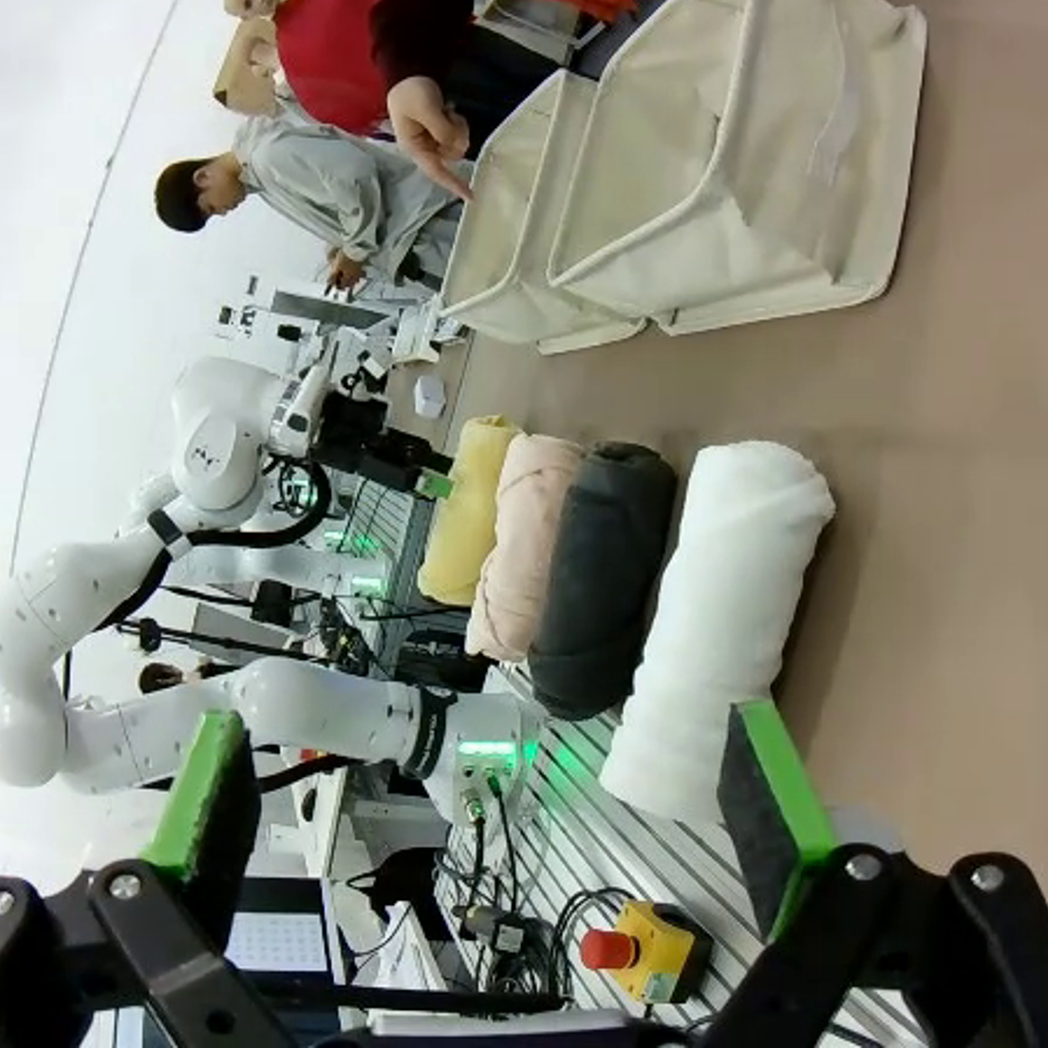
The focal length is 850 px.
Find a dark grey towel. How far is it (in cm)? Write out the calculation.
Position in the image: (622, 498)
Edges: (570, 717), (633, 446)
Size in pixels = √((633 - 570)² + (717 - 446)²) = 278 px
Actual size ≈ 20.6 cm
Distance from the camera = focal length · actual size / size in pixels = 850 · 20.6 / 278 = 63.0 cm
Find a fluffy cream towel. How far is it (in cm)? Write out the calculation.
Position in the image: (542, 463)
Edges: (492, 655), (549, 436)
Size in pixels = √((549 - 492)² + (655 - 436)²) = 226 px
Actual size ≈ 20.8 cm
Distance from the camera = focal length · actual size / size in pixels = 850 · 20.8 / 226 = 78.2 cm
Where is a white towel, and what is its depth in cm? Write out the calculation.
Position in the image: (762, 505)
Edges: (656, 813), (778, 447)
Size in pixels = √((778 - 656)² + (813 - 447)²) = 386 px
Actual size ≈ 20.8 cm
Distance from the camera = focal length · actual size / size in pixels = 850 · 20.8 / 386 = 45.8 cm
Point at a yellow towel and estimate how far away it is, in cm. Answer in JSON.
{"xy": [460, 545], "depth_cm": 95.4}
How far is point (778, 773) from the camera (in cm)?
11.2
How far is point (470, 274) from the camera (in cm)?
95.4
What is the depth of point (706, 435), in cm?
61.6
